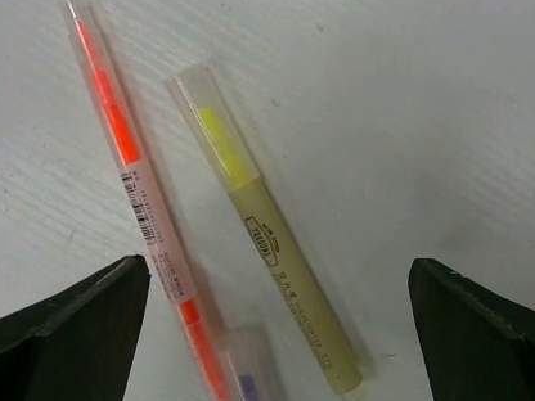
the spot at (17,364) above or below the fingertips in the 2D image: below
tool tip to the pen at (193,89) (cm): 6
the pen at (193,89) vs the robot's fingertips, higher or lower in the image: higher
